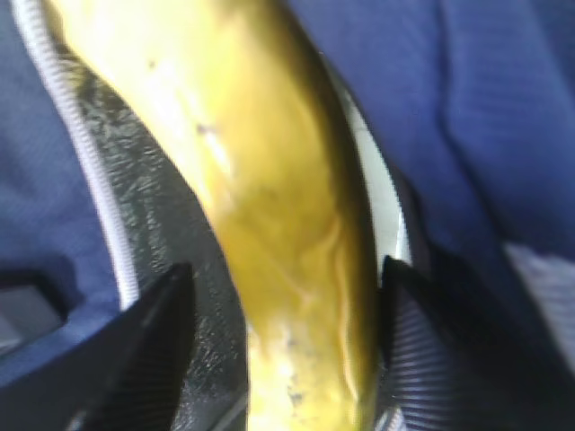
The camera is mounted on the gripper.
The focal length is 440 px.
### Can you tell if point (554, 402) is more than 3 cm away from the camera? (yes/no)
Yes.

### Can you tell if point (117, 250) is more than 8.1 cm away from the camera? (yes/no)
Yes.

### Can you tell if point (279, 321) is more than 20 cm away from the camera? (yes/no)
No.

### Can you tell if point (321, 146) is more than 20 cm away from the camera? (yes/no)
No.

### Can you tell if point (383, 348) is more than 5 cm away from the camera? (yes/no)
Yes.

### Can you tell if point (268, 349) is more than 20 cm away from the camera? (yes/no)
No.

